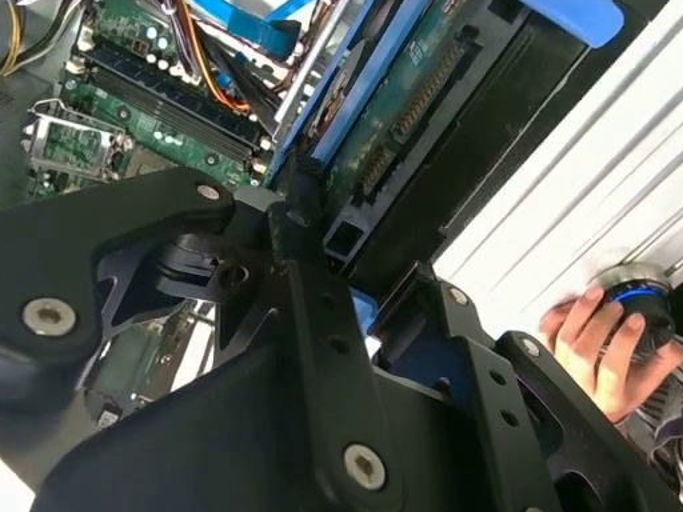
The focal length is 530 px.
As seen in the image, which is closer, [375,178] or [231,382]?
[231,382]

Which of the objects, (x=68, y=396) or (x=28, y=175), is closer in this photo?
(x=68, y=396)

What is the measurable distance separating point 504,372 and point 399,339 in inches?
1.28

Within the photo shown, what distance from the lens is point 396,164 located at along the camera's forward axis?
0.124 m

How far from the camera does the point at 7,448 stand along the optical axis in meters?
0.062

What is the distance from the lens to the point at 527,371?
11.8 cm

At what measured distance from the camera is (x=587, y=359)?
0.469m

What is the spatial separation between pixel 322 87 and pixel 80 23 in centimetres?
25.9

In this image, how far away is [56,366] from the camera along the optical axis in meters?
0.063

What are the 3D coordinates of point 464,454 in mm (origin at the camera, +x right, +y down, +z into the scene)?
(20, 32, 86)

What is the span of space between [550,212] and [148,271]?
41.1 centimetres

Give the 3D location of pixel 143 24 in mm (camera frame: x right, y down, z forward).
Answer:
(-139, -162, 355)

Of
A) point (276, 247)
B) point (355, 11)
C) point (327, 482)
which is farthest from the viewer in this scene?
point (355, 11)

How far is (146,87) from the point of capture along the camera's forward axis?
1.156 ft

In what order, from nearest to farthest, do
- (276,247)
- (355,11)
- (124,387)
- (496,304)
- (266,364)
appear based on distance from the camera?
(266,364) → (276,247) → (355,11) → (124,387) → (496,304)

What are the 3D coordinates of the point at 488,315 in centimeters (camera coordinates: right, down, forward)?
(14.3, 5.7, 52.4)

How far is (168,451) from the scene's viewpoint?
0.212ft

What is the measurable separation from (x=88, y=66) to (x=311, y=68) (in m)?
0.210

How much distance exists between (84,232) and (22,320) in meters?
0.022

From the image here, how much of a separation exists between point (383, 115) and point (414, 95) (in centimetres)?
1.5

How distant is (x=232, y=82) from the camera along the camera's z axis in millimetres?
320

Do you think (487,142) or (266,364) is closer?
(266,364)

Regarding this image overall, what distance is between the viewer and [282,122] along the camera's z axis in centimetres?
26.1
